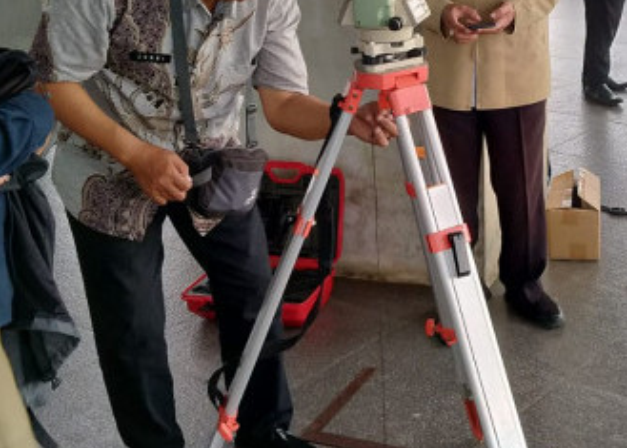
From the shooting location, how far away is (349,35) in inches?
157

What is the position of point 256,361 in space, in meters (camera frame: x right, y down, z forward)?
(-0.14, 0.35, 2.75)

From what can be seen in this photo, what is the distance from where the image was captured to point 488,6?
3.48 m

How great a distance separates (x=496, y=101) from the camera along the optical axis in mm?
3527

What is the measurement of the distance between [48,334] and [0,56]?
61 centimetres

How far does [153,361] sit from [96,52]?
33.8 inches

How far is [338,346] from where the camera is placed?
3816 mm

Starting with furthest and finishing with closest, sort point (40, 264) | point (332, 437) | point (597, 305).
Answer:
point (597, 305) → point (332, 437) → point (40, 264)

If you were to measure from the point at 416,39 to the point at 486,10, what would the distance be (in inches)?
54.7

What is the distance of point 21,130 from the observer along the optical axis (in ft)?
6.19

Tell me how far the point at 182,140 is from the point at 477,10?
4.38 ft

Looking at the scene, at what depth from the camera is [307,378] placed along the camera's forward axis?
143 inches

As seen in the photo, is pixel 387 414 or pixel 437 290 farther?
pixel 387 414

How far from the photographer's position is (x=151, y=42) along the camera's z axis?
2.47 m

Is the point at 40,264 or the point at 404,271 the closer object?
the point at 40,264

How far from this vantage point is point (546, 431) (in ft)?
10.5

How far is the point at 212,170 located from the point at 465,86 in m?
1.34

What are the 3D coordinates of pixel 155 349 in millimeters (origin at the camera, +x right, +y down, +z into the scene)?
(-410, 326, 2815)

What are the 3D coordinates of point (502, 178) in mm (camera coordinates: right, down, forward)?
(686, -164, 3697)

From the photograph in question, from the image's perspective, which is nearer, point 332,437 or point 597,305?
point 332,437

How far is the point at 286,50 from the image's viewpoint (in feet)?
8.82

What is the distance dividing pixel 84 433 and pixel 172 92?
136 cm

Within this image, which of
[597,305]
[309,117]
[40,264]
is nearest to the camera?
[40,264]
